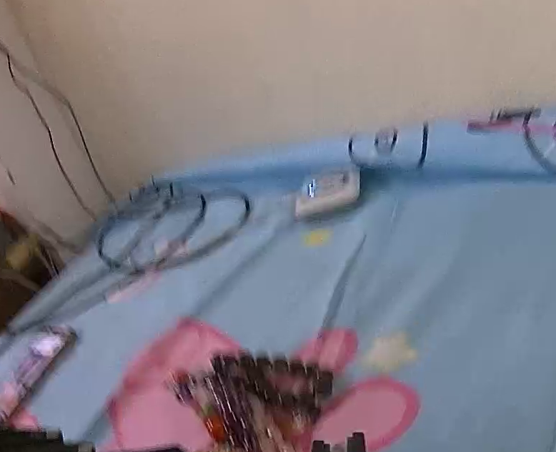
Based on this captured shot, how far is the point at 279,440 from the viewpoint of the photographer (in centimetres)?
18.0

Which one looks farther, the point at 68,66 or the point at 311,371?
the point at 68,66

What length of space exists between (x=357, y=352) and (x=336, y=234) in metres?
0.14

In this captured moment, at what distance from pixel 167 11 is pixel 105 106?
23.1 cm

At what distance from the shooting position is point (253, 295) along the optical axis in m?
0.31

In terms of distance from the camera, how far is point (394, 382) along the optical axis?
0.19 m

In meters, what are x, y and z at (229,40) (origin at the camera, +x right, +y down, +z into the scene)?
(-0.057, -0.209, 0.459)

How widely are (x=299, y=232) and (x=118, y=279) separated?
8.69 inches

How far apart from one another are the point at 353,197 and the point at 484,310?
178mm

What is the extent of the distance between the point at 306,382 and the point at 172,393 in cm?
9.4

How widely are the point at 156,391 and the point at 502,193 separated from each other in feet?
0.91

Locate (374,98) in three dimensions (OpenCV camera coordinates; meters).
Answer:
(0.086, -0.124, 0.399)

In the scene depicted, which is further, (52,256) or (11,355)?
(52,256)

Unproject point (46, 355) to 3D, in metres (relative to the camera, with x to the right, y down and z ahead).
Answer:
(-0.231, 0.111, 0.376)

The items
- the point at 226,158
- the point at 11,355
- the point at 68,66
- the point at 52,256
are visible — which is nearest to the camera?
the point at 11,355

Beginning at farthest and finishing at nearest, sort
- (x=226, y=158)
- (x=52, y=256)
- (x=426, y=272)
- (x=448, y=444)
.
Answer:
1. (x=52, y=256)
2. (x=226, y=158)
3. (x=426, y=272)
4. (x=448, y=444)

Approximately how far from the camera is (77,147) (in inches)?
29.45

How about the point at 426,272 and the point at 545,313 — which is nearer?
the point at 545,313

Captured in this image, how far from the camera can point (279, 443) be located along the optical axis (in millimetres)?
179

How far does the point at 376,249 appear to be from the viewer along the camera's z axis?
0.29 metres

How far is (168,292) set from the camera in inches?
14.66

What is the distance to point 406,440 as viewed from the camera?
6.16 inches

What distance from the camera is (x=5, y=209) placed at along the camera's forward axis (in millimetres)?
731
